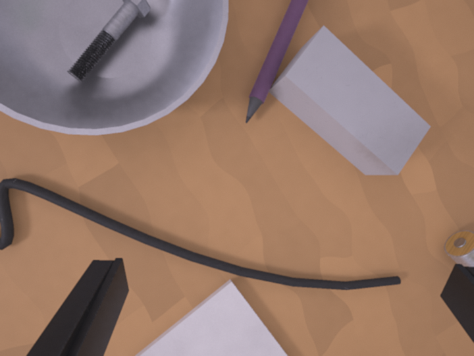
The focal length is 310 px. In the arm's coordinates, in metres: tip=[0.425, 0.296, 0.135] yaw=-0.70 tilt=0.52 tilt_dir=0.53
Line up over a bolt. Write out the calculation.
Bolt: at (108, 36)
Spot straight below the gripper: (225, 221)
Error right in the image ≈ -0.077 m
Error up in the image ≈ 0.115 m
Image right, in the arm's axes = (cos(yaw), sin(yaw)) = (cos(-0.70), sin(-0.70)) = (0.765, -0.644)
Image up, in the arm's axes = (-sin(yaw), cos(yaw)) = (0.644, 0.765)
Move = error right · image right + error up · image up = -0.077 · (0.765, -0.644) + 0.115 · (0.644, 0.765) = (0.015, 0.138) m
Goal = tip + move = (0.425, 0.296) + (0.015, 0.138) = (0.440, 0.434) m
Length of the move = √(0.015² + 0.138²) = 0.139 m
Lined up before the move (within 0.02 m)? 0.139 ≥ 0.02, so no
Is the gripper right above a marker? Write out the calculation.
Marker: at (275, 56)
Spot straight below the gripper: (225, 221)
Error right in the image ≈ 0.031 m
Error up in the image ≈ 0.116 m
Image right, in the arm's axes = (cos(yaw), sin(yaw)) = (cos(-0.70), sin(-0.70)) = (0.765, -0.644)
Image up, in the arm's axes = (-sin(yaw), cos(yaw)) = (0.644, 0.765)
Move = error right · image right + error up · image up = 0.031 · (0.765, -0.644) + 0.116 · (0.644, 0.765) = (0.098, 0.069) m
Goal = tip + move = (0.425, 0.296) + (0.098, 0.069) = (0.523, 0.365) m
Length of the move = √(0.098² + 0.069²) = 0.120 m
Lined up (within 0.02 m)? 0.120 ≥ 0.02, so no
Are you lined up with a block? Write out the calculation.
Block: at (349, 106)
Spot straight below the gripper: (225, 221)
Error right in the image ≈ 0.073 m
Error up in the image ≈ 0.079 m
Image right, in the arm's axes = (cos(yaw), sin(yaw)) = (cos(-0.70), sin(-0.70)) = (0.765, -0.644)
Image up, in the arm's axes = (-sin(yaw), cos(yaw)) = (0.644, 0.765)
Move = error right · image right + error up · image up = 0.073 · (0.765, -0.644) + 0.079 · (0.644, 0.765) = (0.107, 0.013) m
Goal = tip + move = (0.425, 0.296) + (0.107, 0.013) = (0.532, 0.309) m
Length of the move = √(0.107² + 0.013²) = 0.108 m
Lined up (within 0.02 m)? 0.108 ≥ 0.02, so no
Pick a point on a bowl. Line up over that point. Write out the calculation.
Bowl: at (119, 76)
Spot straight below the gripper: (225, 221)
Error right in the image ≈ -0.073 m
Error up in the image ≈ 0.096 m
Image right, in the arm's axes = (cos(yaw), sin(yaw)) = (cos(-0.70), sin(-0.70)) = (0.765, -0.644)
Image up, in the arm's axes = (-sin(yaw), cos(yaw)) = (0.644, 0.765)
Move = error right · image right + error up · image up = -0.073 · (0.765, -0.644) + 0.096 · (0.644, 0.765) = (0.006, 0.120) m
Goal = tip + move = (0.425, 0.296) + (0.006, 0.120) = (0.431, 0.416) m
Length of the move = √(0.006² + 0.120²) = 0.120 m
Lined up before the move (within 0.02 m)? 0.120 ≥ 0.02, so no
